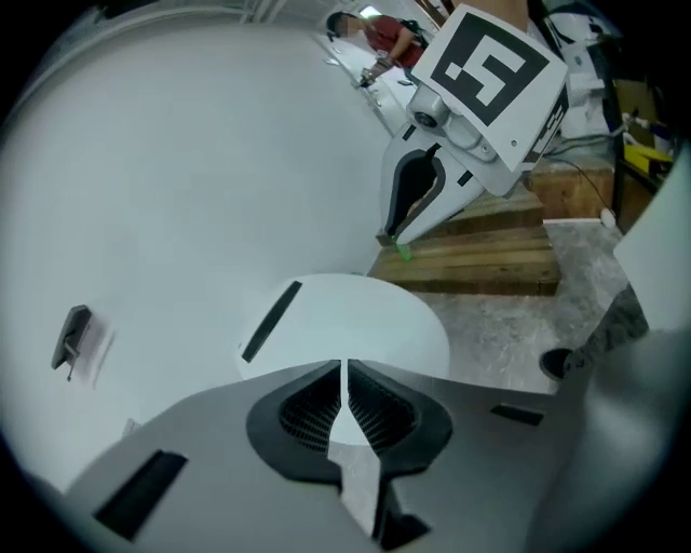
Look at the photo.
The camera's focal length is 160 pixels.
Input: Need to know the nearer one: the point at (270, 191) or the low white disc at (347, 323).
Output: the low white disc at (347, 323)
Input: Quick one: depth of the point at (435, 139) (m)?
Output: ~0.094 m
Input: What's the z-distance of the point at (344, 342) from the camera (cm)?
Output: ~31.9 cm
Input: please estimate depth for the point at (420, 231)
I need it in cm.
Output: ~13.5 cm
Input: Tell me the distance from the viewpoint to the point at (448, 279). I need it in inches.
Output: ~27.9 in
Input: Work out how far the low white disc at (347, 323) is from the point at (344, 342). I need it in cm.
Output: ~4.6 cm
